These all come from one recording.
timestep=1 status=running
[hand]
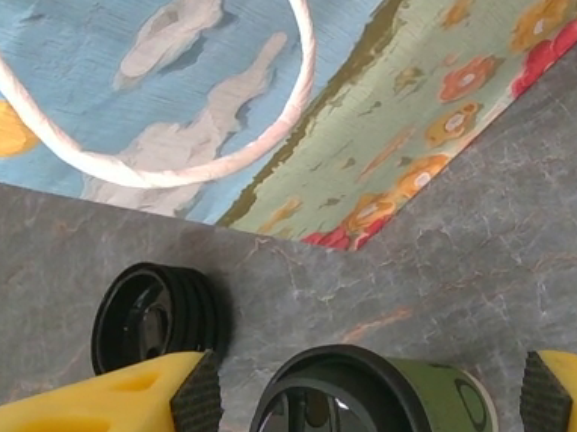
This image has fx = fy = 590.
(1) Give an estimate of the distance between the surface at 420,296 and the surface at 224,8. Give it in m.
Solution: 0.223
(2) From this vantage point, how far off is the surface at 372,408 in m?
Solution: 0.230
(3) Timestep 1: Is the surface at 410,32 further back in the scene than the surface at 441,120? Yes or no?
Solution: No.
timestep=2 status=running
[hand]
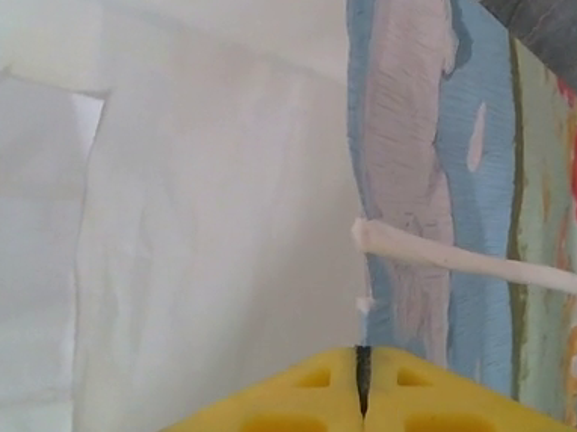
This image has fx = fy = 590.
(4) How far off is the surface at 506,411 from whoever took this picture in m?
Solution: 0.069
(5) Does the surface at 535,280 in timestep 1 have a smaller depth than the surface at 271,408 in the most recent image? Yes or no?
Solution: No.
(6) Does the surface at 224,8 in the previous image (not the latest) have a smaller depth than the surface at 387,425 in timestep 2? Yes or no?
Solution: No.
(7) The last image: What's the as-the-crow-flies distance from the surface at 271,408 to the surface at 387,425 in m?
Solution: 0.014
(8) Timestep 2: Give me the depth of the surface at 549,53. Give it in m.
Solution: 0.339
